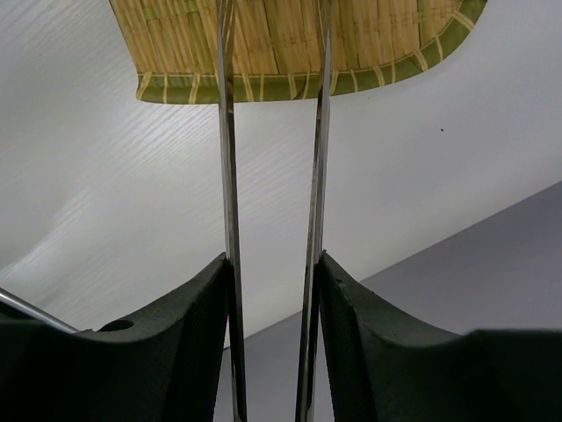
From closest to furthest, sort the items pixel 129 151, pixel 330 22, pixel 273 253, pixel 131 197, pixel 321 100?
pixel 330 22, pixel 321 100, pixel 129 151, pixel 131 197, pixel 273 253

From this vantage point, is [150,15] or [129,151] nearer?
[150,15]

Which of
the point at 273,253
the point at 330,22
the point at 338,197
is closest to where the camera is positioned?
the point at 330,22

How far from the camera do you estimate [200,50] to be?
7.66 inches

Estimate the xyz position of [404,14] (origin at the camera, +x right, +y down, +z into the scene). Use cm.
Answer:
(7.3, -11.7, 20.1)

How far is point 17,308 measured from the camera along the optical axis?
326 millimetres

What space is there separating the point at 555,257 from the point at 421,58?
0.253m

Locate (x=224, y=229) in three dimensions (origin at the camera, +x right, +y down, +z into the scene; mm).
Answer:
(-49, 14, 300)

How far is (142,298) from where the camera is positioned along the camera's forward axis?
33.8cm

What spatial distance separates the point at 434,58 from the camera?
201 millimetres

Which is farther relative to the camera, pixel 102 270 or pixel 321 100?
pixel 102 270

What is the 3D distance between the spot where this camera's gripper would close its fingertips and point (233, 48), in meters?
0.128

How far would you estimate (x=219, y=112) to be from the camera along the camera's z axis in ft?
0.749

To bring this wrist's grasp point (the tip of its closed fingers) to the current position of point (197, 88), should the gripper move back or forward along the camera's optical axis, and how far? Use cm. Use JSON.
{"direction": "forward", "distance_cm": 5.1}

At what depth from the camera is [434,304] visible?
0.358m

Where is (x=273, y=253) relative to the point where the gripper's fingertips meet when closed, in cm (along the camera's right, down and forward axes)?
(-0.3, 1.7, 17.4)

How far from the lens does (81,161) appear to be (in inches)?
9.80

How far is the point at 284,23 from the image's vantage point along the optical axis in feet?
0.655

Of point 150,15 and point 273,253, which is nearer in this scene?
point 150,15

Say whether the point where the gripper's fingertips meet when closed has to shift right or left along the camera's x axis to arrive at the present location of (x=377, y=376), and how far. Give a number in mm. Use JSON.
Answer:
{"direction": "right", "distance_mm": 20}

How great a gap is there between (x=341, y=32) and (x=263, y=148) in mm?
94

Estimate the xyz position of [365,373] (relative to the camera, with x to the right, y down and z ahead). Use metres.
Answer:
(0.016, 0.030, 0.065)

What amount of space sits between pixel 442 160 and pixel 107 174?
0.266 m

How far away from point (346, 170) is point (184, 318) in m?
0.222

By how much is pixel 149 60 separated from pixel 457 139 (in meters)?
0.232

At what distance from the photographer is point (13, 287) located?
0.311 metres

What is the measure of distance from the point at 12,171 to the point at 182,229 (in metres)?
0.128
